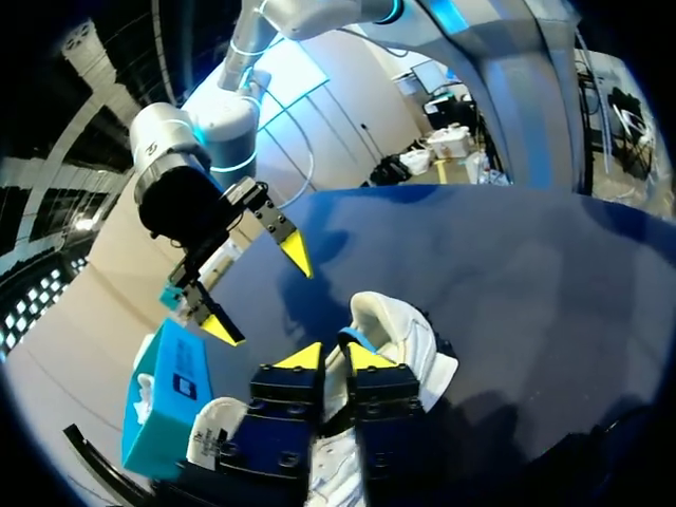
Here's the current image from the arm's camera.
(1) Which of these is closer to the viewer: the spot at (436,158) or the spot at (280,398)?
Solution: The spot at (280,398)
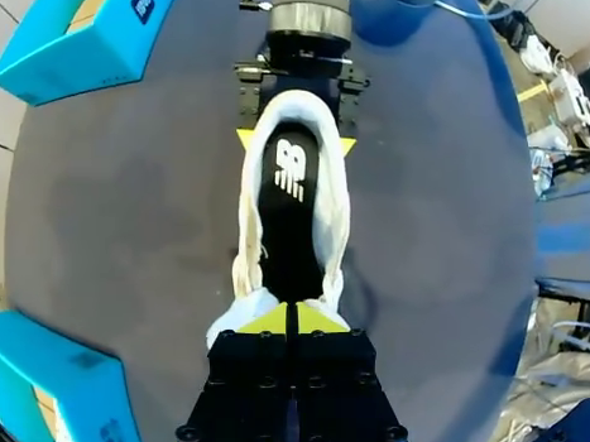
(2) Which of these is closer to the viewer: the spot at (375,171) or the spot at (258,246)?
Solution: The spot at (258,246)
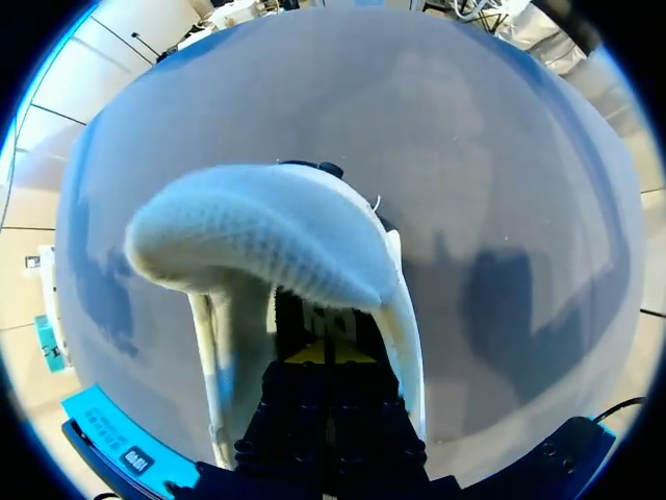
(3) Which of these is closer to the viewer: the spot at (447,271) or the spot at (159,160)?
Solution: The spot at (447,271)
